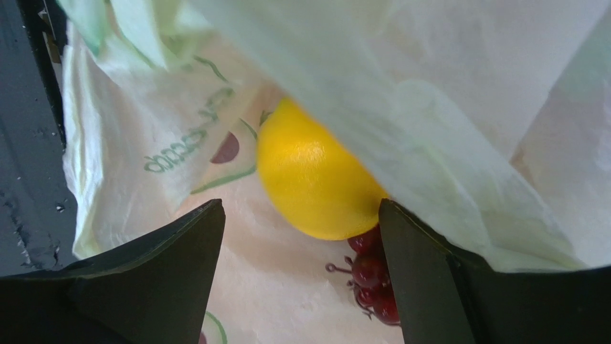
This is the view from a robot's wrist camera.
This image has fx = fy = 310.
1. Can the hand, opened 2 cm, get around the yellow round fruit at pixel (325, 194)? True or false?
false
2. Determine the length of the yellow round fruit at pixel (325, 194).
around 7.4 cm
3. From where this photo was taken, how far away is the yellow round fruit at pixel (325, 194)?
around 14.4 cm
